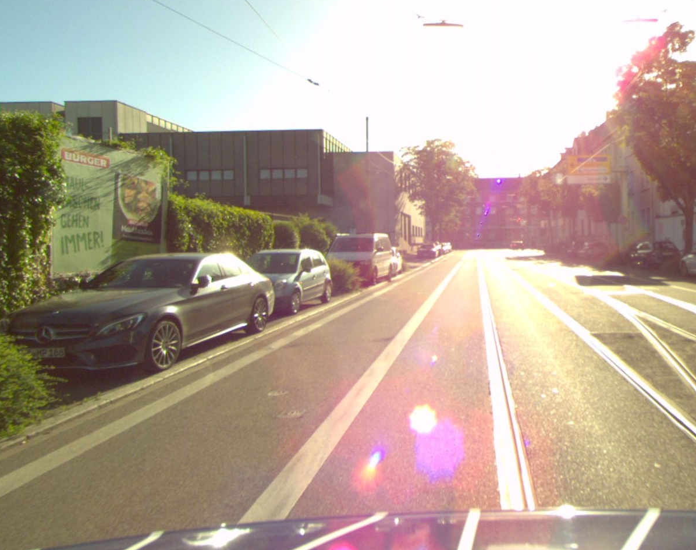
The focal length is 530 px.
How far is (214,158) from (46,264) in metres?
51.1

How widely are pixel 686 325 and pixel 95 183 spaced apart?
12006 millimetres

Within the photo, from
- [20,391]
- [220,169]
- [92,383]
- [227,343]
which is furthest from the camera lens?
[220,169]

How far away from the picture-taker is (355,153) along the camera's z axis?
198 feet

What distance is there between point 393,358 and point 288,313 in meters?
4.84

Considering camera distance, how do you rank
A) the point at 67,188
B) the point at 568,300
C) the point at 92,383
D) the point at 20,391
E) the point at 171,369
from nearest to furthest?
the point at 20,391
the point at 92,383
the point at 171,369
the point at 67,188
the point at 568,300

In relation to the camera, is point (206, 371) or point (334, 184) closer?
point (206, 371)

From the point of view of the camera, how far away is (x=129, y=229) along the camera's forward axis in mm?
13220

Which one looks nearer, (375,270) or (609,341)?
(609,341)

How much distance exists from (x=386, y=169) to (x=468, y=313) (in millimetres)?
49663

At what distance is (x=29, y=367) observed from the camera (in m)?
6.78

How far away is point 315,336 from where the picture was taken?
1010cm

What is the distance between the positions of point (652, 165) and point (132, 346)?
21822mm

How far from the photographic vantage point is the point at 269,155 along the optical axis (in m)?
58.8

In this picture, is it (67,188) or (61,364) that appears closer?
(61,364)

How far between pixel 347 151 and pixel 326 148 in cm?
386

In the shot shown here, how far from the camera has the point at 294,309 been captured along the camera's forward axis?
40.8ft

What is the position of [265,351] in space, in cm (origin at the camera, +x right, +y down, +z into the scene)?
(-116, 120, 909)

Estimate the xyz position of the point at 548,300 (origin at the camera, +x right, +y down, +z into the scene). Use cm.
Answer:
(540, 69, 1336)

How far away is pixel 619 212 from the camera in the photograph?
33546 mm

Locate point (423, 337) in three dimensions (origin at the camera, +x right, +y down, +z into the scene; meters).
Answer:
(1.40, 1.09, 9.23)

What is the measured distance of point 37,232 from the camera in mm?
10549

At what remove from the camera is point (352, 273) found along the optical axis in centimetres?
1752
